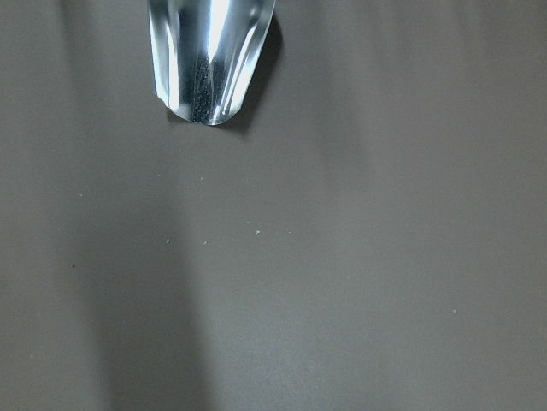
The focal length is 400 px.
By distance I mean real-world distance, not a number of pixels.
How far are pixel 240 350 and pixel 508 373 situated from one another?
23.7 centimetres

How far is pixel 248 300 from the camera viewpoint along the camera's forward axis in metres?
0.340

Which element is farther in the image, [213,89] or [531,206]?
[531,206]

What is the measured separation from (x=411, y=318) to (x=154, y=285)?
0.735ft

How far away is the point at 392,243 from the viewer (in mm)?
342

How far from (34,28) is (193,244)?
0.224 m

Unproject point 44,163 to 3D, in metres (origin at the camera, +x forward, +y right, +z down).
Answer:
(0.332, -0.194, -0.035)

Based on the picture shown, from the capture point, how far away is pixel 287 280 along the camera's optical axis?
0.340m

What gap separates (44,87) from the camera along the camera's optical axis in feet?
1.084

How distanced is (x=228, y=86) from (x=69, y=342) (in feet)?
0.836

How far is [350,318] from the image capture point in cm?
34.3

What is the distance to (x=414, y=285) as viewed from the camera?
1.127 feet

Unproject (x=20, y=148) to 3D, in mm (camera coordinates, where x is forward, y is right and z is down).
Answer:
(331, -214, -47)

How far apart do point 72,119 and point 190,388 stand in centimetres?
24.9

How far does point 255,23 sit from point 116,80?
0.413 ft

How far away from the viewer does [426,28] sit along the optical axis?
13.30 inches

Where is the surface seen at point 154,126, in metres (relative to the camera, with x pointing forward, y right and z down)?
(0.334, -0.102, -0.066)

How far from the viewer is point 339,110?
1.108 ft

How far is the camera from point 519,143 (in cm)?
34.3

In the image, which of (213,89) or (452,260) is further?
(452,260)
